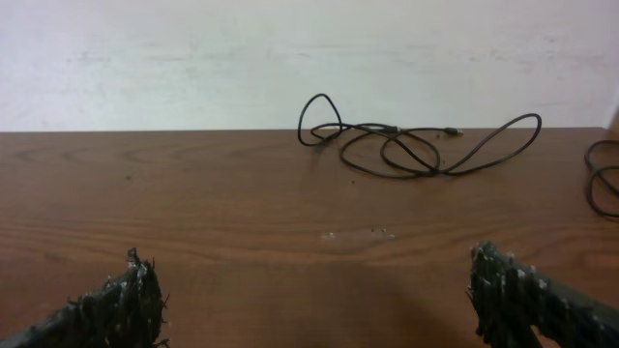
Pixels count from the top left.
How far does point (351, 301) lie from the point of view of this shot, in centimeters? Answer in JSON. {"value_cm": 28.0}
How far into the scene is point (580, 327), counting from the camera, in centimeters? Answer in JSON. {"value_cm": 5.9}
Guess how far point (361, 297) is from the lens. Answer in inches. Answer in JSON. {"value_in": 11.1}
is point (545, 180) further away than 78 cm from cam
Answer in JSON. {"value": false}
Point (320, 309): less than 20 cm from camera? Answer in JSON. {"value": false}
